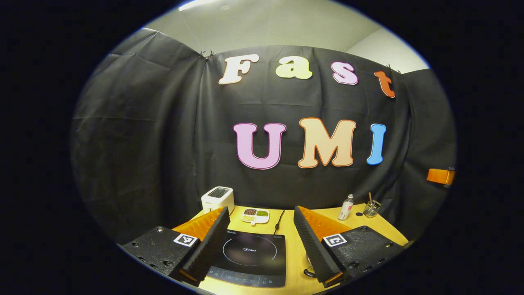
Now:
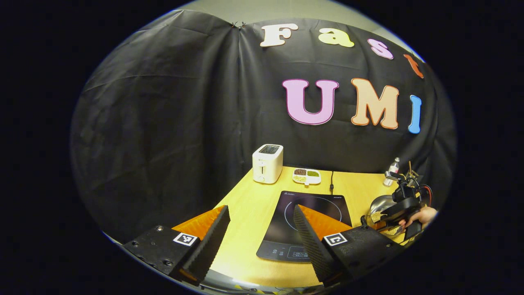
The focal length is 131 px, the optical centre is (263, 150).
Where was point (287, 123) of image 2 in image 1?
[238, 167]
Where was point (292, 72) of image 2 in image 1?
[243, 115]
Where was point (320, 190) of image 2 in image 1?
[266, 229]
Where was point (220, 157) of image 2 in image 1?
[178, 195]
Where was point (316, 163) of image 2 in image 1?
[267, 204]
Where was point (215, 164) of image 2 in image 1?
[174, 202]
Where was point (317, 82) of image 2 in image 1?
[265, 126]
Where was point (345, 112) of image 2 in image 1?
[293, 156]
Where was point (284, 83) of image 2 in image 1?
[235, 128]
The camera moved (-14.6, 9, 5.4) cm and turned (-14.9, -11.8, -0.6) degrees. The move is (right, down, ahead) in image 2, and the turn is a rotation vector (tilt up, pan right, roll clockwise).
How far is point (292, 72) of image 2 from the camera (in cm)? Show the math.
Same point in image 1: (243, 115)
Lens distortion: too large to triangulate
Depth ≈ 64.1 cm
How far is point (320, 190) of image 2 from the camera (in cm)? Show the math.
Same point in image 1: (266, 229)
Lens distortion: too large to triangulate
Depth ≈ 56.7 cm
